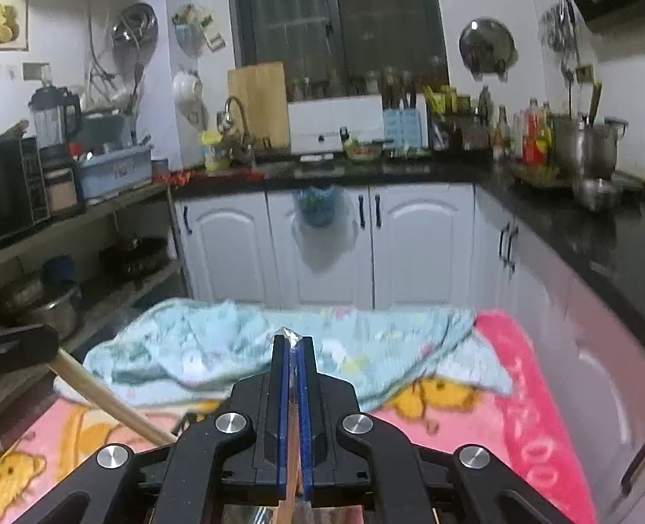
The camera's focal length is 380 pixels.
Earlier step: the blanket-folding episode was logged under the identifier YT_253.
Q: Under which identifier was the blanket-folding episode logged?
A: YT_253
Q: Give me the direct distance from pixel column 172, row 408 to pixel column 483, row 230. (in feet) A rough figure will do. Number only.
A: 4
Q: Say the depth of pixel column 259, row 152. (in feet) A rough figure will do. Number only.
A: 6
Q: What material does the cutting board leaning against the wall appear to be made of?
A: Wood
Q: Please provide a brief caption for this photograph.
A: Gripper facing blankets in a kitchen
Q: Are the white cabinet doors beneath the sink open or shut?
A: Shut
